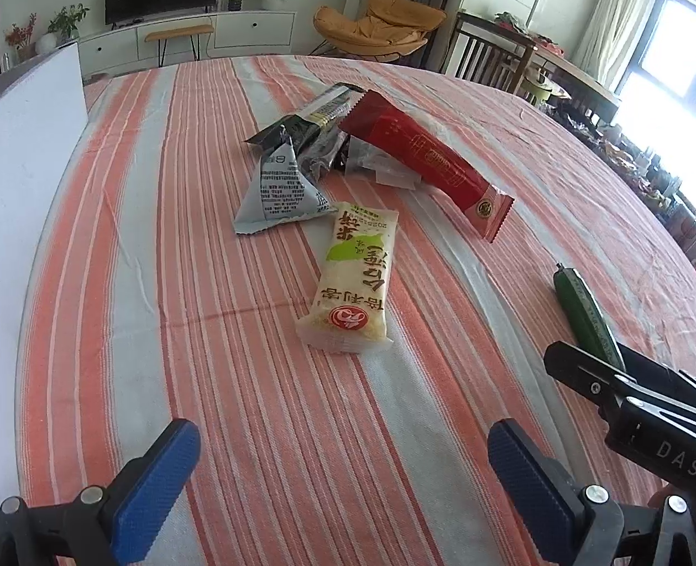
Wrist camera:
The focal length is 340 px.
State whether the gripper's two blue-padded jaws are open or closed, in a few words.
Open, spread apart

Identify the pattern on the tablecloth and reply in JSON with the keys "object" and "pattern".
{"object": "tablecloth", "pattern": "striped"}

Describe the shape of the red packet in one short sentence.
The red packet is long, narrow and roughly rectangular.

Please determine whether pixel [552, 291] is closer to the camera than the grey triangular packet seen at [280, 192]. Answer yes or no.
No

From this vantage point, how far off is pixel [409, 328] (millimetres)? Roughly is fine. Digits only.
167

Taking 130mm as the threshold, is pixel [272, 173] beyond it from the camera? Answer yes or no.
Yes

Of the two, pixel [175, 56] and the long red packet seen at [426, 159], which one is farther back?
pixel [175, 56]

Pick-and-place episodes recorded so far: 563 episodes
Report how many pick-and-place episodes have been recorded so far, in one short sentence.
So far, 563 episodes have been recorded.

